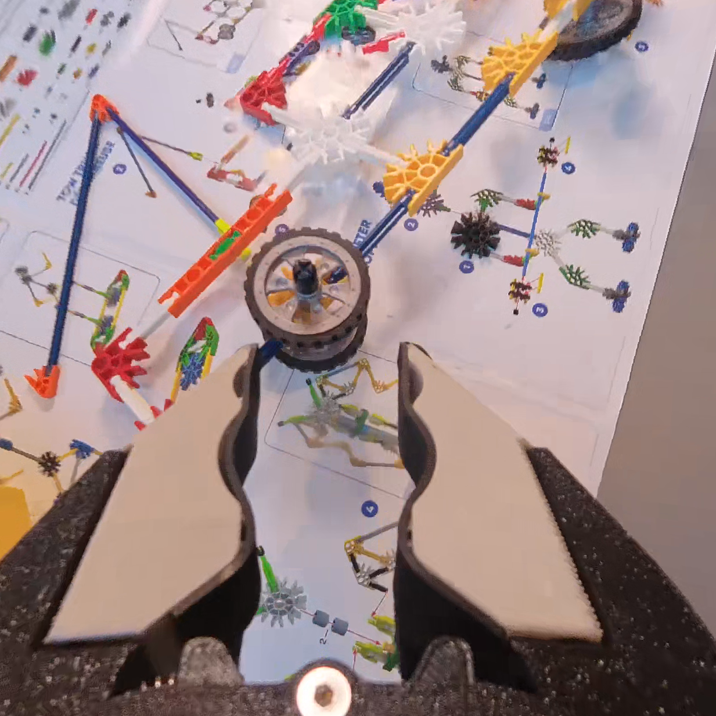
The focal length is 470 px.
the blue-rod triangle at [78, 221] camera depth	223 mm
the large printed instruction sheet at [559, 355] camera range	215 mm
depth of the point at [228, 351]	209 mm
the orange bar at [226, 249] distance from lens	207 mm
